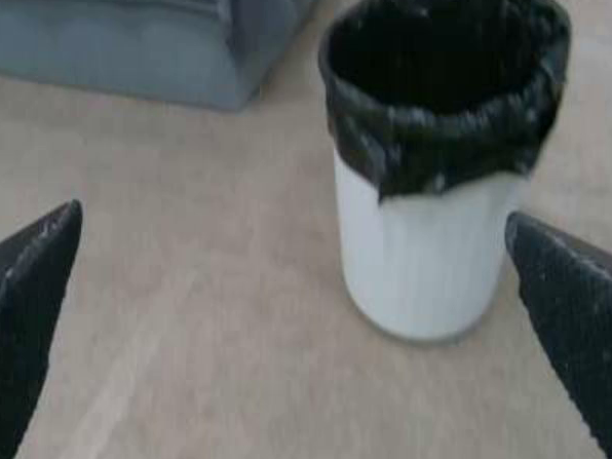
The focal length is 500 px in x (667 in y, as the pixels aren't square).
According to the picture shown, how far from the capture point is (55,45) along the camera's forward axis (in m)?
1.049

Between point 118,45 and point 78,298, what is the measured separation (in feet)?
1.526

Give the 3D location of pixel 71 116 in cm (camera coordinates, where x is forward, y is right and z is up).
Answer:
(102.1, -50.1, 18.2)

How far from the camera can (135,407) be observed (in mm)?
590

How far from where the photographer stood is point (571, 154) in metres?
0.857

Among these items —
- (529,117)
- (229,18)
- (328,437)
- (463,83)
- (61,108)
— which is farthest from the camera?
(61,108)

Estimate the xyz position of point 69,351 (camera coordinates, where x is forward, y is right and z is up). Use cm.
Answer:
(64.3, -31.9, -12.5)

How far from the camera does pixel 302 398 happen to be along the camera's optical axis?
59.8 centimetres

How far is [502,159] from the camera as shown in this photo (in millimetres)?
486

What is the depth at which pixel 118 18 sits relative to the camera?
960 mm

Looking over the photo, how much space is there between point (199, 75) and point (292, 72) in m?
0.211

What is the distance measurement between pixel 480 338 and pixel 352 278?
0.160 metres

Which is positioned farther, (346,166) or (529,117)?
(346,166)

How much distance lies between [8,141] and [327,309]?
2.442ft

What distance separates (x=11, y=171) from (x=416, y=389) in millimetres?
793

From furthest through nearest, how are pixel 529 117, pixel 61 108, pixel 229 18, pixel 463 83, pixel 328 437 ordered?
pixel 61 108, pixel 229 18, pixel 463 83, pixel 328 437, pixel 529 117

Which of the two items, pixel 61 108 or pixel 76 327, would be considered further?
pixel 61 108

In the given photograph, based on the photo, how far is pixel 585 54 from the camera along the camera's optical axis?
1.049 m

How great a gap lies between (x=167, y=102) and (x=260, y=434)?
0.639 meters

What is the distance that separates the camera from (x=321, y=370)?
2.040 ft

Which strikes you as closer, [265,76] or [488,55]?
[488,55]

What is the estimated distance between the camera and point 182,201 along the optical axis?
2.734ft

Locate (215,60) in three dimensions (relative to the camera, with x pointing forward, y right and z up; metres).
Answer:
(0.937, -0.171, 0.240)
